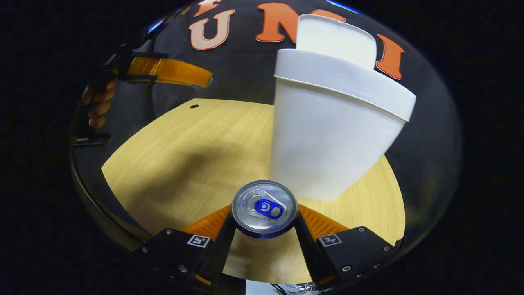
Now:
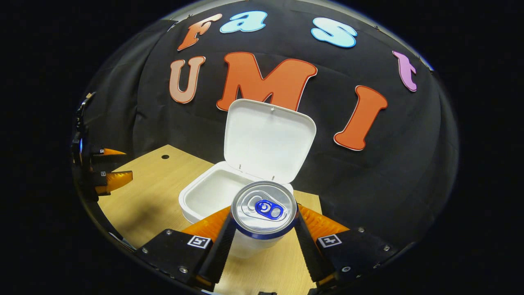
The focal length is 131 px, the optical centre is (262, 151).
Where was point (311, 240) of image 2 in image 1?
on the gripper
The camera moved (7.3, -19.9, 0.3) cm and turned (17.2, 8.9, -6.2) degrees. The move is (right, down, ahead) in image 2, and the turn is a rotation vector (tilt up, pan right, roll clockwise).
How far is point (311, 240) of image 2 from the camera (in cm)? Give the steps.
Match in image 1: it moves with the camera, so can't triangulate
Depth by eye ≈ 6.9 cm
